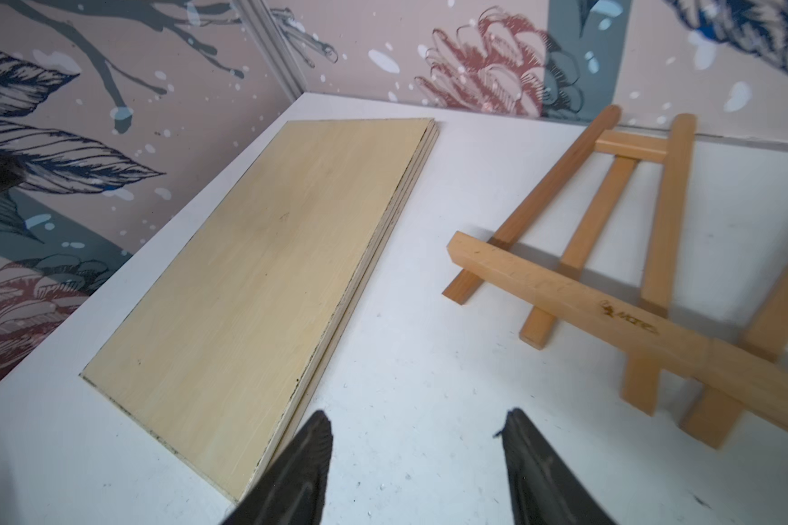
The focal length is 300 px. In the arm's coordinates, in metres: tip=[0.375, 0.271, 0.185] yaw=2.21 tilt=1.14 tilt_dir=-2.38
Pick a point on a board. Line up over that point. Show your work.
Board: pixel (207, 362)
Spot straight below the gripper: (481, 471)
Gap right in the picture ≈ -0.281 m
Gap up in the picture ≈ 0.094 m
Picture right, in the arm's axes = (cos(yaw), sin(yaw)) = (cos(2.21), sin(2.21)) = (-0.597, 0.803)
Picture up, in the arm's axes = (-sin(yaw), cos(yaw)) = (-0.803, -0.597)
Move = gap right × picture right + gap up × picture up = -0.281 × (-0.597, 0.803) + 0.094 × (-0.803, -0.597) = (0.092, -0.282) m
Target = tip + move = (0.375, 0.271) + (0.092, -0.282) = (0.467, -0.011) m
Distance to move = √(0.092² + (-0.282)²) = 0.297 m
Already lined up (within 0.02 m)? 0.297 ≥ 0.02, so no
